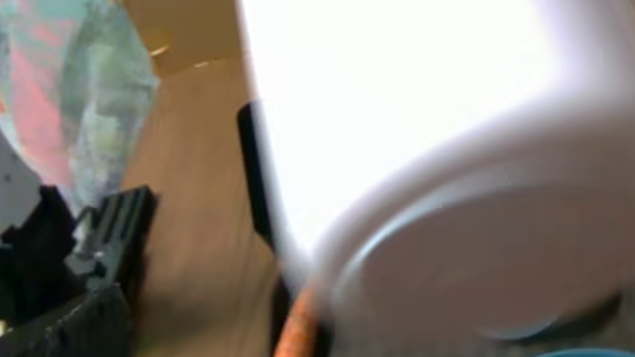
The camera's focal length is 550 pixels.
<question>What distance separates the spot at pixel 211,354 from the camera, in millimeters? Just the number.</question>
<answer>501</answer>
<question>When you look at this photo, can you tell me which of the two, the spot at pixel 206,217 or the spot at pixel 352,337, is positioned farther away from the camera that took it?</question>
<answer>spot at pixel 206,217</answer>
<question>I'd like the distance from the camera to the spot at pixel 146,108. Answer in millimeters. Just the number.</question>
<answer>1098</answer>
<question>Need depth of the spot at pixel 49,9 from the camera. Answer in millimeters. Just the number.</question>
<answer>969</answer>
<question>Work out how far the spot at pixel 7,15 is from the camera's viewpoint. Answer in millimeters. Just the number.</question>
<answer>971</answer>
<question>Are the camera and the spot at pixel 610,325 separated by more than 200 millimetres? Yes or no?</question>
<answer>yes</answer>
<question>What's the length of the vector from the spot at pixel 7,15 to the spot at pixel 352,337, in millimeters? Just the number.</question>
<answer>857</answer>
